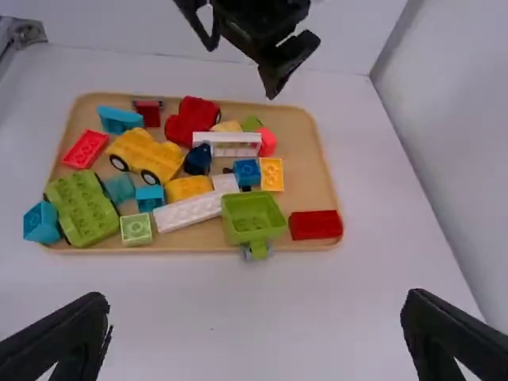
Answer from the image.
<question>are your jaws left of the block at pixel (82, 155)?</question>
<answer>No</answer>
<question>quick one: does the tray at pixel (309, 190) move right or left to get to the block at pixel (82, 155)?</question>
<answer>Left</answer>
